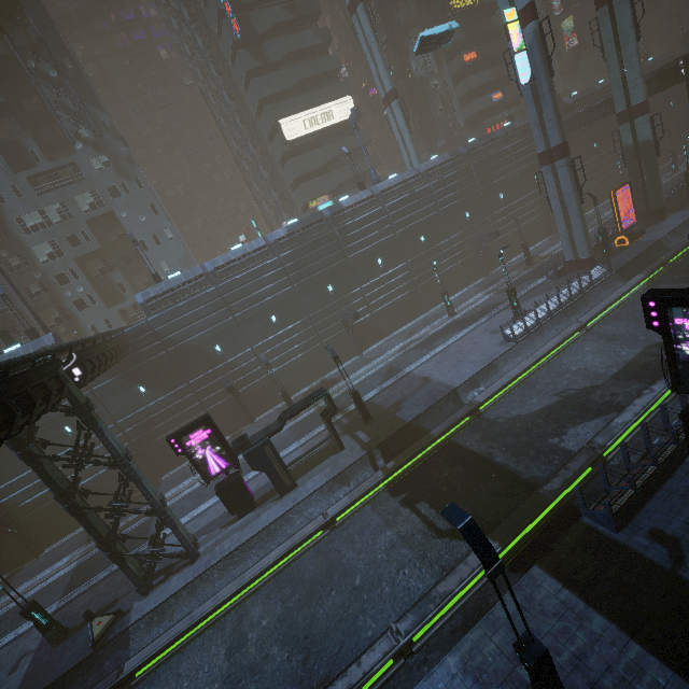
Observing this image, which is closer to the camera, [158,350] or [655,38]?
[158,350]

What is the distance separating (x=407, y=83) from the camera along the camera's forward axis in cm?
4728

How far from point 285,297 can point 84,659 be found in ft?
82.2

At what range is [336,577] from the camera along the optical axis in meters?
14.4

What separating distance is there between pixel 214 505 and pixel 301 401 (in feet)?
29.0

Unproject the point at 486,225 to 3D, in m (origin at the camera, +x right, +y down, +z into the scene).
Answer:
(16.17, -13.59, 39.34)

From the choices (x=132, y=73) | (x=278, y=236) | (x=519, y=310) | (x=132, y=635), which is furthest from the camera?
(x=132, y=73)

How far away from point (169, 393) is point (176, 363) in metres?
2.54

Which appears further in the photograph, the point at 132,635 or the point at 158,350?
the point at 158,350

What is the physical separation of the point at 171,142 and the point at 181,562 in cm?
6643

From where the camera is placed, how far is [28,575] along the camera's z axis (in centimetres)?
2392

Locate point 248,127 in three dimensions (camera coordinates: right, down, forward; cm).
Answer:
(-1311, -2952, 4688)

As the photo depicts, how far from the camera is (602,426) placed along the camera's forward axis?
50.4 ft

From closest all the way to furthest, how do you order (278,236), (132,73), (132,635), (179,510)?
(132,635) → (179,510) → (278,236) → (132,73)

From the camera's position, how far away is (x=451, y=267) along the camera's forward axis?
38125 mm

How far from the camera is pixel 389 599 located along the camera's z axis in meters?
12.7

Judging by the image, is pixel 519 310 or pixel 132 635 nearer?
pixel 132 635

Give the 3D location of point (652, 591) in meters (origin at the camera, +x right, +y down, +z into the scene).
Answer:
(7.87, 6.30, 8.79)

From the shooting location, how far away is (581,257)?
2825cm

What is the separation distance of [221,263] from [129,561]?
2166 cm

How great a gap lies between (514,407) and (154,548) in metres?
19.9

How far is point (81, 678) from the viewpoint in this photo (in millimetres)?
14805

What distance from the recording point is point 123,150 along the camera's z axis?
3722cm
